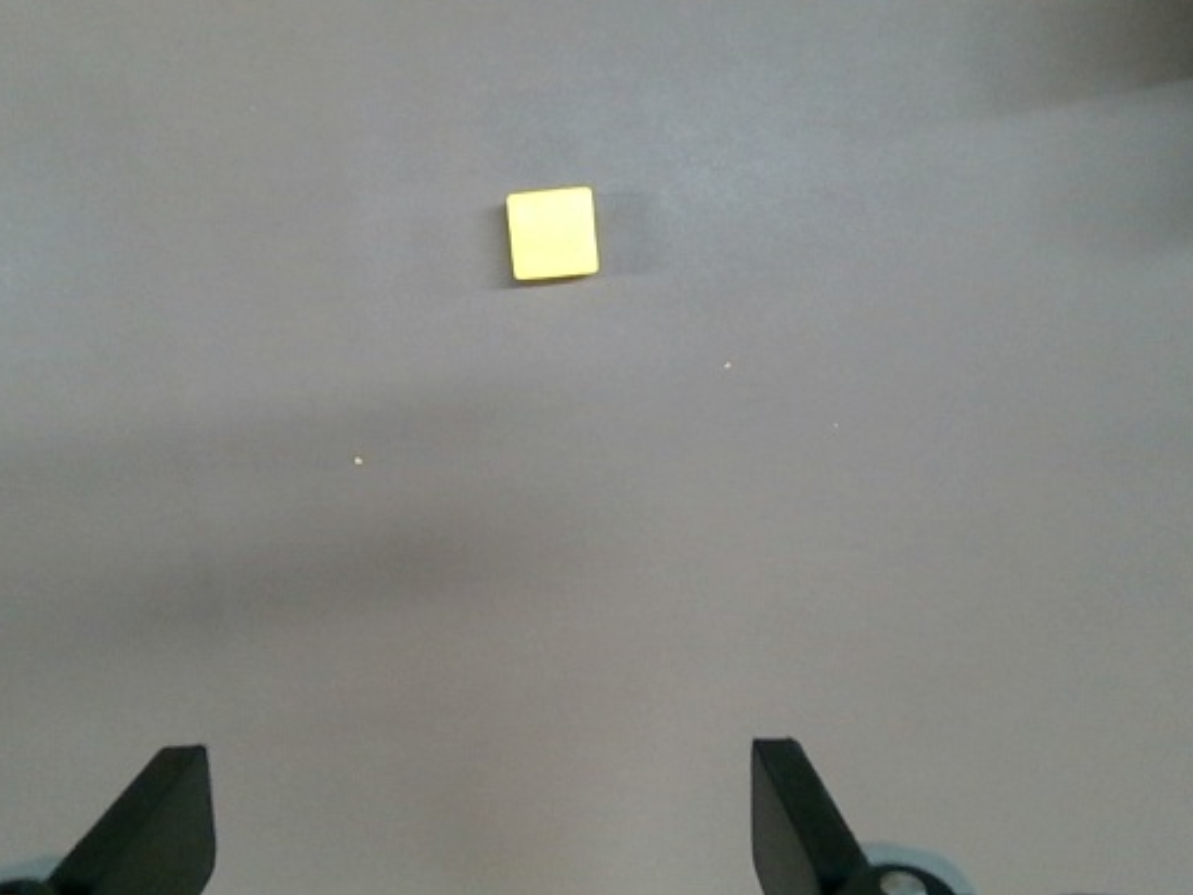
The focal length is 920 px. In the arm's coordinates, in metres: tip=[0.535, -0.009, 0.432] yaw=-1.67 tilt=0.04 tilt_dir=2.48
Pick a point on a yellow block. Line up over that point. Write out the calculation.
Yellow block: pixel (550, 221)
Spot straight below the gripper: (535, 416)
Offset right in the picture: about 0.010 m
Offset up in the picture: about 0.120 m
Picture right, in the arm's axes = (cos(yaw), sin(yaw)) = (cos(-1.67), sin(-1.67)) = (-0.099, -0.995)
Picture up, in the arm's axes = (-sin(yaw), cos(yaw)) = (0.995, -0.099)
Move = offset right * picture right + offset up * picture up = 0.010 * (-0.099, -0.995) + 0.120 * (0.995, -0.099) = (0.118, -0.022) m
Target = tip + move = (0.535, -0.009) + (0.118, -0.022) = (0.653, -0.031) m
Distance to move = sqrt(0.118^2 + (-0.022)^2) = 0.120 m
Lined up before the move (within 0.02 m)? 0.120 >= 0.02, so no
